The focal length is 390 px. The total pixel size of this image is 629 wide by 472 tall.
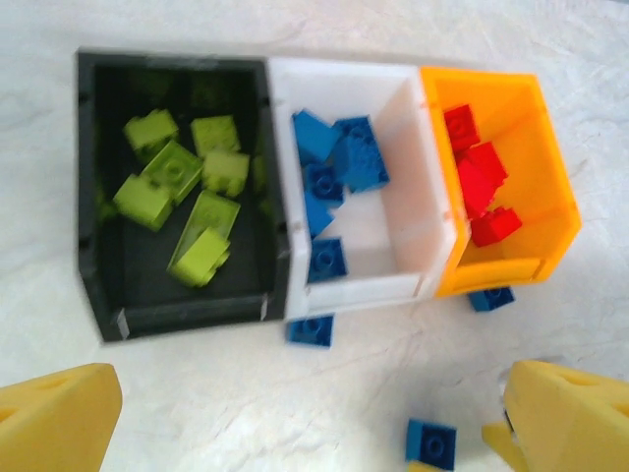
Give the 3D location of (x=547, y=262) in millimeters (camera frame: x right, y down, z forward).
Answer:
(205, 21, 328)

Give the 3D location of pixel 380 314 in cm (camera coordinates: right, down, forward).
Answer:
(6.1, 6.6, 33.0)

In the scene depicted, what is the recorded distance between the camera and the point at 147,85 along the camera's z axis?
0.263m

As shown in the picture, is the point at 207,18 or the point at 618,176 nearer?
the point at 207,18

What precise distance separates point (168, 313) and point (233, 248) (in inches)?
3.10

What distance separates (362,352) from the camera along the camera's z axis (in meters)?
0.318

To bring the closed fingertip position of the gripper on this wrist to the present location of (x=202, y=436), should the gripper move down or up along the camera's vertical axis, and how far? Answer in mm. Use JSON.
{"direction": "down", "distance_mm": 107}

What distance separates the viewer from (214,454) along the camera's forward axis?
10.70 inches

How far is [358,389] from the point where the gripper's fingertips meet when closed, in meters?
0.237

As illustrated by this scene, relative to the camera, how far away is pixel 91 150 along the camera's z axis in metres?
0.225

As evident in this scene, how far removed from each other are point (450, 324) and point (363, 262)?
0.098m

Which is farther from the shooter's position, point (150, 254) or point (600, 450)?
point (150, 254)

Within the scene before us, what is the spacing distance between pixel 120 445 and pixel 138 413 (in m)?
0.022

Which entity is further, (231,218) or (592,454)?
(231,218)

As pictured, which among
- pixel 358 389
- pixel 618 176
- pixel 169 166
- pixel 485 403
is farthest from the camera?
pixel 618 176

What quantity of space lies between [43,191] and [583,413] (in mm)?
333

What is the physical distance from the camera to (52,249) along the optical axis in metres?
0.276

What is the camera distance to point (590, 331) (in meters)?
0.384

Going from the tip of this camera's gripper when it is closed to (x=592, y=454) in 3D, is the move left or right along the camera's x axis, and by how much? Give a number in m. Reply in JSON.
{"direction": "right", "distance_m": 0.049}

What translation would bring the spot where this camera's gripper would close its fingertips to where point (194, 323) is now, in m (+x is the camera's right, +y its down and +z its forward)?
(-0.077, 0.022, 0.164)

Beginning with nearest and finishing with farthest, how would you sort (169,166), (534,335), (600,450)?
(600,450) → (169,166) → (534,335)

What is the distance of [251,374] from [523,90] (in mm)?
335

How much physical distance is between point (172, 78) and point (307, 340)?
20.9 cm

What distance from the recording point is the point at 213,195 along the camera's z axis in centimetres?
30.6

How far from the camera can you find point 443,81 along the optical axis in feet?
1.008

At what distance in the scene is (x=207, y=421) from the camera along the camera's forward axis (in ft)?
0.905

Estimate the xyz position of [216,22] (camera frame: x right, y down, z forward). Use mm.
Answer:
(-86, -200, 355)
